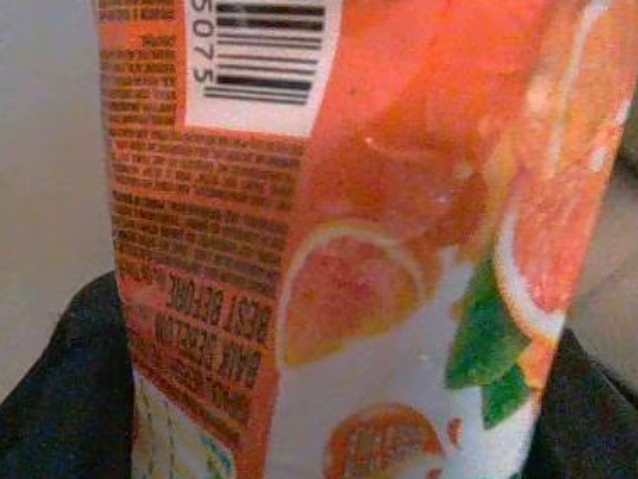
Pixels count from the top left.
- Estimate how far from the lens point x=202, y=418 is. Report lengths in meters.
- 0.060m
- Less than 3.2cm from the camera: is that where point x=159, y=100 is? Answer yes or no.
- no
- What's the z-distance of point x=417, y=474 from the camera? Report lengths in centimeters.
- 5.9cm
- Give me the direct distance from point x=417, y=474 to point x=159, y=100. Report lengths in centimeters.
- 3.9cm
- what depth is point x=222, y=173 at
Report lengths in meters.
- 0.058m
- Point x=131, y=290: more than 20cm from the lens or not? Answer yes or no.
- no
